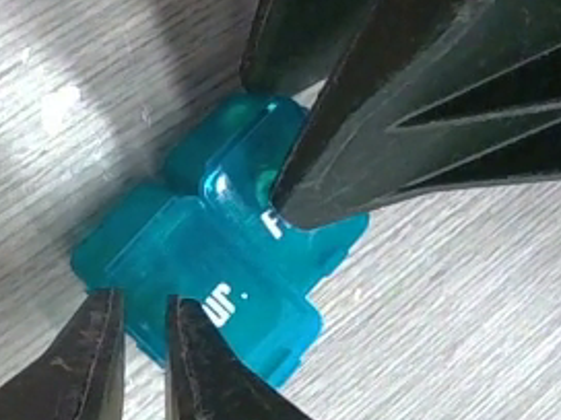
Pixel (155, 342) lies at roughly 15.5 cm from the camera.
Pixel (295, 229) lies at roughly 17.2 cm from the camera.
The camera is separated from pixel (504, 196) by 24.2 cm.
